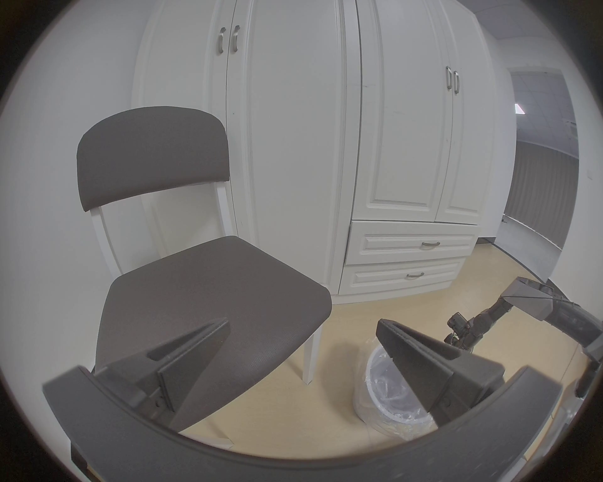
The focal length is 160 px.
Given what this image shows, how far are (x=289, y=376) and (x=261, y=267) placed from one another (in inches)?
17.44

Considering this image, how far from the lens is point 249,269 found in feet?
1.03

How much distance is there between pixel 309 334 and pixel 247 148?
0.50m

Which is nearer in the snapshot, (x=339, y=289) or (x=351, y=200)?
(x=351, y=200)

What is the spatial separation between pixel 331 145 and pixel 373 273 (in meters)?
0.55

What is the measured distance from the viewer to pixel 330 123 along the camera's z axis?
41.1 cm

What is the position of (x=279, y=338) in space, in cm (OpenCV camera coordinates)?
(-2.6, 12.1, 18.5)

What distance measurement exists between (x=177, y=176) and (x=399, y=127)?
66.3 centimetres

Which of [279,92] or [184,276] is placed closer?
[184,276]

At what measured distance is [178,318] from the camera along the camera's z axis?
19.1 cm

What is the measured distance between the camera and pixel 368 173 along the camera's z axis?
48.6cm

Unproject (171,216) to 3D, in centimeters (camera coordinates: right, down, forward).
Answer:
(-47.9, -9.5, 50.2)

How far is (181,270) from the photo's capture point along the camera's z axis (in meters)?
0.29

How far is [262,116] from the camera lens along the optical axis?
0.39m

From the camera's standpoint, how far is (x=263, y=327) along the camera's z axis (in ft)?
0.65

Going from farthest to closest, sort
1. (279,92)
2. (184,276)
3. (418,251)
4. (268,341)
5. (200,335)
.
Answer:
(418,251) → (279,92) → (184,276) → (268,341) → (200,335)

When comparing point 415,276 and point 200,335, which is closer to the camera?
point 200,335

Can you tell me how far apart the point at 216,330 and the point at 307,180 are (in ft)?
1.58

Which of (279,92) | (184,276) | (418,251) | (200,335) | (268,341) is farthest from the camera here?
(418,251)

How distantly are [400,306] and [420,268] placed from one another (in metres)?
0.22

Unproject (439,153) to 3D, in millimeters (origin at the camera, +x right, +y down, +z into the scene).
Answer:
(522, -334, 447)

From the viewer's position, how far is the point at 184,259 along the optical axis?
0.34 metres

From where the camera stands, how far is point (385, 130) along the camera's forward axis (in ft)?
1.38
